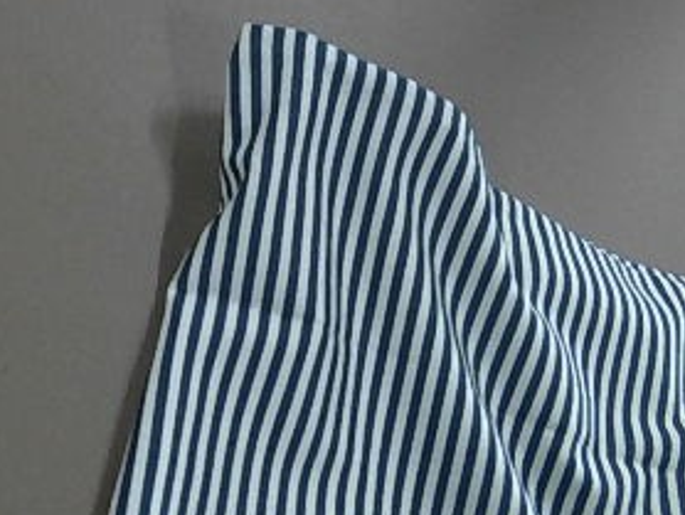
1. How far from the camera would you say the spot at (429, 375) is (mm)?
about 340mm
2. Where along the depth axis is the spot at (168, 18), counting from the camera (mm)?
about 361mm
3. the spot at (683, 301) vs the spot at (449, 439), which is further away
the spot at (683, 301)
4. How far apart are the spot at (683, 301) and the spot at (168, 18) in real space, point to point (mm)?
about 201mm
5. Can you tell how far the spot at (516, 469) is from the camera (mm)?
about 357mm
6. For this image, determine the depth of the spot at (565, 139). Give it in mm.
about 432mm
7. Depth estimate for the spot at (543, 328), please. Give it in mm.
about 360mm
